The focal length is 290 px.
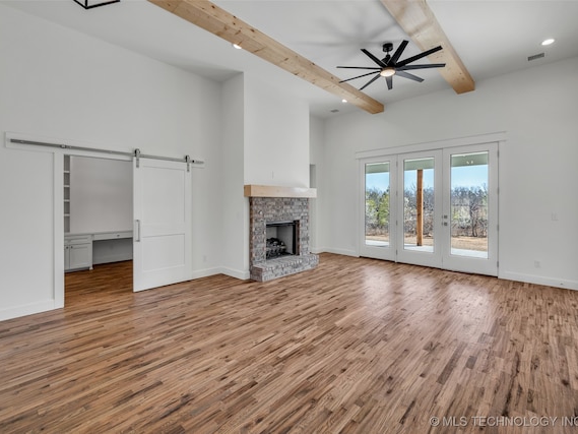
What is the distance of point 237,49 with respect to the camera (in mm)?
4383

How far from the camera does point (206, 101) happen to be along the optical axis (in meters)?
5.43

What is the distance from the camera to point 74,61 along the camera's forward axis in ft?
12.9

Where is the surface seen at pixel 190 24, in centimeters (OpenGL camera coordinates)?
(-129, 251, -377)

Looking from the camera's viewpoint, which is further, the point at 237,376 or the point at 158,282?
the point at 158,282

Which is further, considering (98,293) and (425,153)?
(425,153)

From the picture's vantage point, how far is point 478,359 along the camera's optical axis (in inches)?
99.5

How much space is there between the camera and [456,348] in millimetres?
2724

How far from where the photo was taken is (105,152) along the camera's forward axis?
4.24 metres

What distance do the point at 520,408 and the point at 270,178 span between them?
4.72 m

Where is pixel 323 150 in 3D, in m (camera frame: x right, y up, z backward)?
(0.97, 1.85, -8.04)

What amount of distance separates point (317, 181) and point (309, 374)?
20.0ft

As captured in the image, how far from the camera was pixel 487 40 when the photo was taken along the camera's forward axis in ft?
13.4

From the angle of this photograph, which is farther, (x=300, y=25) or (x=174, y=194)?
(x=174, y=194)

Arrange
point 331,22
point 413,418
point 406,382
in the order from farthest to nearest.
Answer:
point 331,22
point 406,382
point 413,418

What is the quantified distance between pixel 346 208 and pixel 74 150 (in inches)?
229

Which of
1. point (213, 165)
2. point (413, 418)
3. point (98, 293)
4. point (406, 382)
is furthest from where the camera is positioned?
point (213, 165)

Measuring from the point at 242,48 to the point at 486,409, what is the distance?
15.4ft

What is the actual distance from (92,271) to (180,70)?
4387 mm

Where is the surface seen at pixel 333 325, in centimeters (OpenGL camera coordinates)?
(50, -122, -323)

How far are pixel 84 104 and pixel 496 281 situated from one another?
716cm

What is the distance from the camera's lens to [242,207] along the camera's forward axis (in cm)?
527

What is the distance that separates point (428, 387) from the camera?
2.13m
